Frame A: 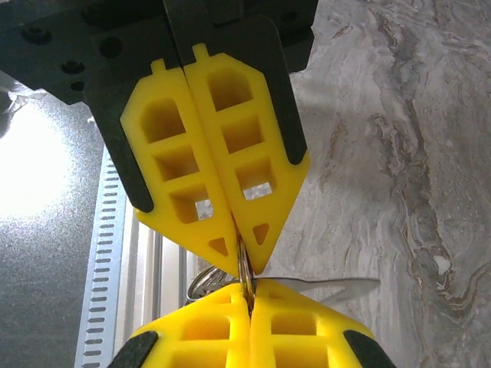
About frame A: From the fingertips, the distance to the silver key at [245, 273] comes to 12 millimetres.
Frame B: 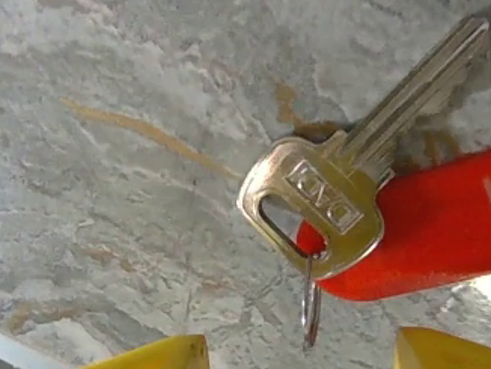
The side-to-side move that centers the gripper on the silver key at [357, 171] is 9 millimetres to the right.
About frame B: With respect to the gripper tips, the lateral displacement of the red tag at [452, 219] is 26 millimetres to the right.
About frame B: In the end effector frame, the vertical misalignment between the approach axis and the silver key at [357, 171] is 24 millimetres up.
